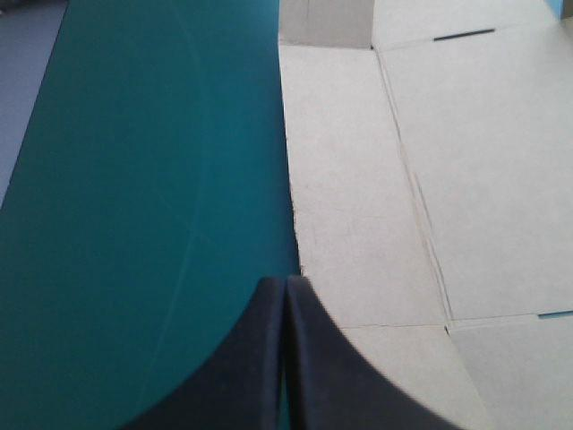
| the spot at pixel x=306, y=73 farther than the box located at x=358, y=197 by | 83 millimeters. |
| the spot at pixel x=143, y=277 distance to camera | 361 millimeters. |
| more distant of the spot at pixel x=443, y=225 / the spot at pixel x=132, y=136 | The spot at pixel x=132, y=136. |
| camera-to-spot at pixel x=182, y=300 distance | 346 millimeters. |
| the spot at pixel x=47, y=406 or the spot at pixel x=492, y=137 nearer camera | The spot at pixel x=47, y=406. |
